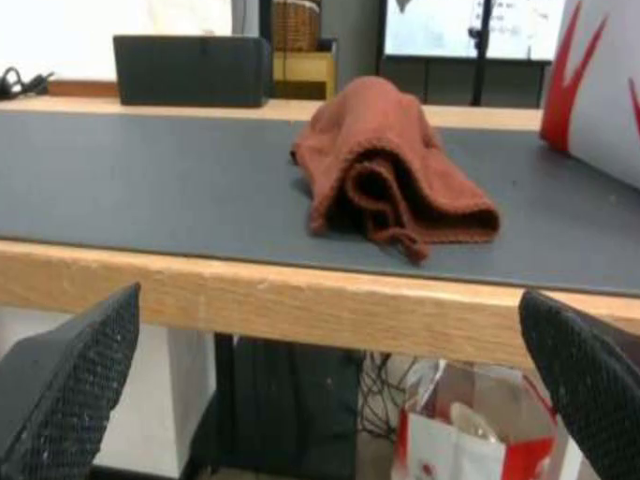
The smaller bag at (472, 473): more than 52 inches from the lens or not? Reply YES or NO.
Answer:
NO.
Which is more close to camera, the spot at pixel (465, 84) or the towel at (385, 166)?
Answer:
Closer: the towel at (385, 166)
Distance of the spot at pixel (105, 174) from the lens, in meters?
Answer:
0.329 meters.
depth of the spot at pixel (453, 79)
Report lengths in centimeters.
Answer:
Somewhere near 255.4 centimeters.
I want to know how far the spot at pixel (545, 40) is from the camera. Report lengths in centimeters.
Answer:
Around 238.4 centimeters.
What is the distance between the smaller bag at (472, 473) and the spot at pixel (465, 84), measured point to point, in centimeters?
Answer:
I get 200.3 centimeters.
